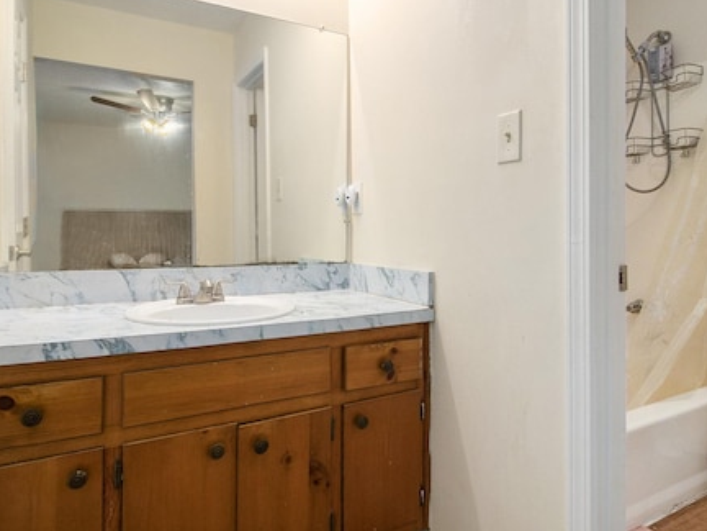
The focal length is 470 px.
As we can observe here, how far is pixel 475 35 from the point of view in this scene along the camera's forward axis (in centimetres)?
128

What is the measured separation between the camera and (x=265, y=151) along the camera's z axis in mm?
1830

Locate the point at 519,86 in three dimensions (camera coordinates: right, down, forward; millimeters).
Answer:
(418, -450, 1151)

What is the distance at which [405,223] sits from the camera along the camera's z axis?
1.60m

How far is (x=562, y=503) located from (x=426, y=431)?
0.49 m

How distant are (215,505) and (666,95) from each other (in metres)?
2.53

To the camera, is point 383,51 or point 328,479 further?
point 383,51

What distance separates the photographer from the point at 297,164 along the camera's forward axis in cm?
190

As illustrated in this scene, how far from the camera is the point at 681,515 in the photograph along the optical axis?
5.41ft

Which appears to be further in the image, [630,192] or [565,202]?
[630,192]

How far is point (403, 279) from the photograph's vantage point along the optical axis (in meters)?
1.60

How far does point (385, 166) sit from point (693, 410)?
4.84 ft

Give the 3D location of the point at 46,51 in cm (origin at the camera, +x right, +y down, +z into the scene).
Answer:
(-94, -66, 148)

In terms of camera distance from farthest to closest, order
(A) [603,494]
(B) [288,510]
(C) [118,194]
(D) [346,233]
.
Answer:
(D) [346,233], (C) [118,194], (B) [288,510], (A) [603,494]

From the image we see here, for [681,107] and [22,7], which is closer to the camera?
[22,7]

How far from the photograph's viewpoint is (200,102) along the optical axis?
5.63 feet

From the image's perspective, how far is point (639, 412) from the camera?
1.69 metres

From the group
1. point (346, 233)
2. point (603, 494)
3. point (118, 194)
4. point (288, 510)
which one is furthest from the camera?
point (346, 233)

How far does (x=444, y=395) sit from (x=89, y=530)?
0.96 m

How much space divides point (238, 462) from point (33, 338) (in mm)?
552

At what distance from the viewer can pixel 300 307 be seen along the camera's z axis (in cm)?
153

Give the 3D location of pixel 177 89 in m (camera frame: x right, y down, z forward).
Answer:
(-0.61, -0.62, 1.68)

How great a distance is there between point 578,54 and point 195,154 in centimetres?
128
